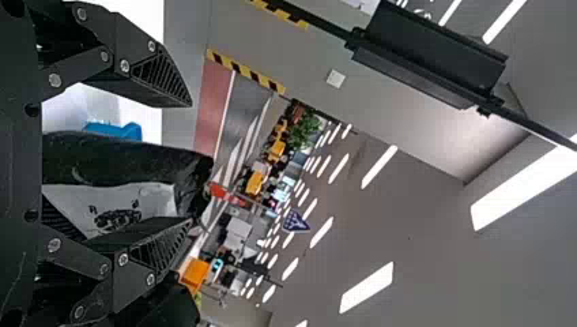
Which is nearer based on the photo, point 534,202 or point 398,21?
point 398,21

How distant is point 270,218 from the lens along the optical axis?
32.374 ft

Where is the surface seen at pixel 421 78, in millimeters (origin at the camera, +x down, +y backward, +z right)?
(-452, -1575, 711)

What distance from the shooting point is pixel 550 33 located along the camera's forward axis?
259.3 cm

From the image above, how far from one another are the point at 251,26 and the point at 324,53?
0.636 metres

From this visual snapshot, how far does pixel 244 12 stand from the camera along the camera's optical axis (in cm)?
232.6

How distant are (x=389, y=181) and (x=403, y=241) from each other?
145.0 centimetres

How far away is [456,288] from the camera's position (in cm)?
226.0

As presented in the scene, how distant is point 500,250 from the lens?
6.674 feet

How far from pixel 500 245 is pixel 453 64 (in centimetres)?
138.4

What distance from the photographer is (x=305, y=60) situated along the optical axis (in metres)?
2.426

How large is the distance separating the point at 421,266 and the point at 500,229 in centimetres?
92.6

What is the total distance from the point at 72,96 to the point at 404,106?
239.0cm

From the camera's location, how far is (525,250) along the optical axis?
1847 mm

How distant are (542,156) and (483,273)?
3.040 ft

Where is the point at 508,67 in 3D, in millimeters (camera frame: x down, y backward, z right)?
(-962, -2950, 2220)

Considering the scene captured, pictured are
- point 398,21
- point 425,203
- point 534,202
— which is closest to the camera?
point 398,21

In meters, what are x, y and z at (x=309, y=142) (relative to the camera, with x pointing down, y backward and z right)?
(-0.768, -11.323, 0.794)

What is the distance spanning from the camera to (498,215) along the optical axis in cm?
215.7

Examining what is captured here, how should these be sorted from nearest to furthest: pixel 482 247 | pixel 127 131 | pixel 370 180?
pixel 127 131 → pixel 482 247 → pixel 370 180

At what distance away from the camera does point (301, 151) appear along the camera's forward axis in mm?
11408

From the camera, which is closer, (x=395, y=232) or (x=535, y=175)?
(x=535, y=175)

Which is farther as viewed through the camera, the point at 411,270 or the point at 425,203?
the point at 425,203
